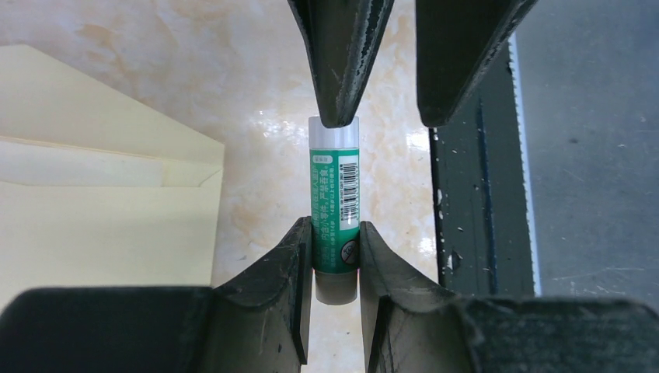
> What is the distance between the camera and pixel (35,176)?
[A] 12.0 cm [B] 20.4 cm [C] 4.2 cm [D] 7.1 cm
B
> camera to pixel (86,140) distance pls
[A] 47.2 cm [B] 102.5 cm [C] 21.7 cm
C
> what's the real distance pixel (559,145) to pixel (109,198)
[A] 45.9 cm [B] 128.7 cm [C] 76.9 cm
A
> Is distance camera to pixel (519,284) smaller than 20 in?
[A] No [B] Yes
B
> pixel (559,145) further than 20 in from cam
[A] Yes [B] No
B
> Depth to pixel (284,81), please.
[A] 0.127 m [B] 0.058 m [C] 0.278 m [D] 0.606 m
C
